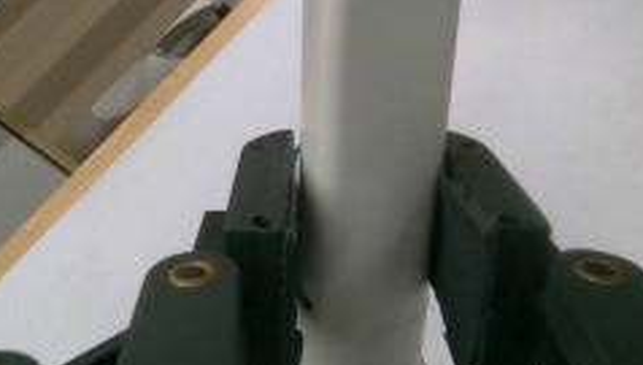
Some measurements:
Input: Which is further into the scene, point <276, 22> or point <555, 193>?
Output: Point <276, 22>
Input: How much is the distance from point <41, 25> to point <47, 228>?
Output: 101.7 centimetres
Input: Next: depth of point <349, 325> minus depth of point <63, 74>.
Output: -126.3 centimetres
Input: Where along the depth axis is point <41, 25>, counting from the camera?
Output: 129.0 centimetres
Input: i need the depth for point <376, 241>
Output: 8.9 centimetres
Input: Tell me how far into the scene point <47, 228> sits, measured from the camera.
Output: 45.3 centimetres
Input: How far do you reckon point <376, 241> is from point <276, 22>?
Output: 34.1 centimetres
